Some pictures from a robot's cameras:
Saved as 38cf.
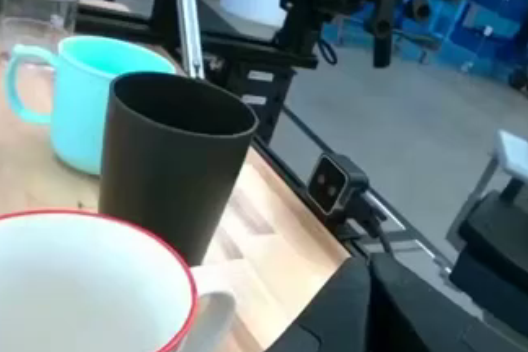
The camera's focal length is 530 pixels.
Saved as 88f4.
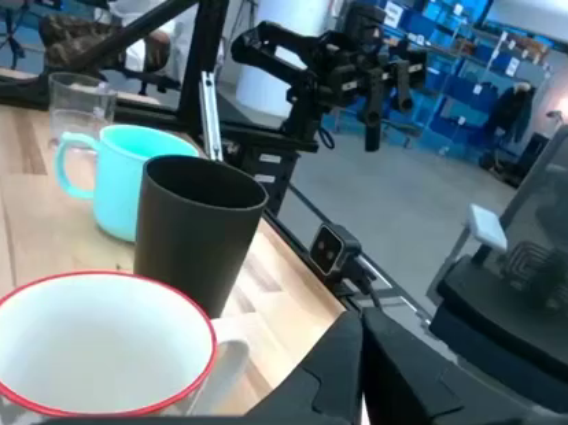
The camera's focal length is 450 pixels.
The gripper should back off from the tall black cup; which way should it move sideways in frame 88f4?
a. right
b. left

a.

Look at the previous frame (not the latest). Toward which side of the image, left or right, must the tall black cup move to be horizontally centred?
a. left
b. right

b.

